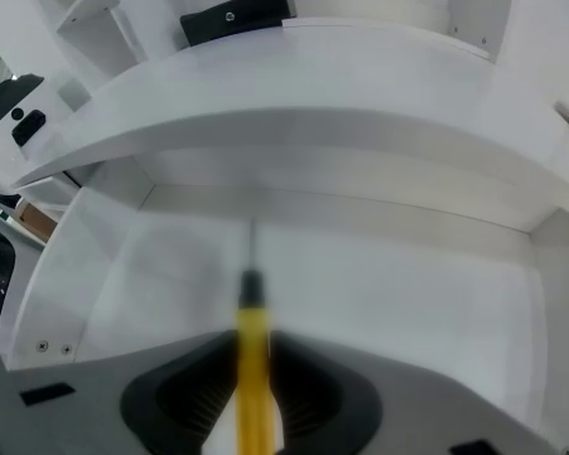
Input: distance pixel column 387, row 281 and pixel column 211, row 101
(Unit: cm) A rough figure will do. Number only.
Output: 17
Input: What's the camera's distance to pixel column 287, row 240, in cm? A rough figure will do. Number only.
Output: 17
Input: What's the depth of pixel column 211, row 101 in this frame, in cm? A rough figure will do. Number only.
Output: 8
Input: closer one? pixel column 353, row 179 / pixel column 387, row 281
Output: pixel column 387, row 281
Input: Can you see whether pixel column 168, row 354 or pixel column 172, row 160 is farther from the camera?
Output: pixel column 172, row 160
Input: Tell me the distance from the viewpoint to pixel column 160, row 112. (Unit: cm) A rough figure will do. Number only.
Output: 8
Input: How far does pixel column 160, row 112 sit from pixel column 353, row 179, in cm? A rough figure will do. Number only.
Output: 15
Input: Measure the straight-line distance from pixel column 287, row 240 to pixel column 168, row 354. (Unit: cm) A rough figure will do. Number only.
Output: 13
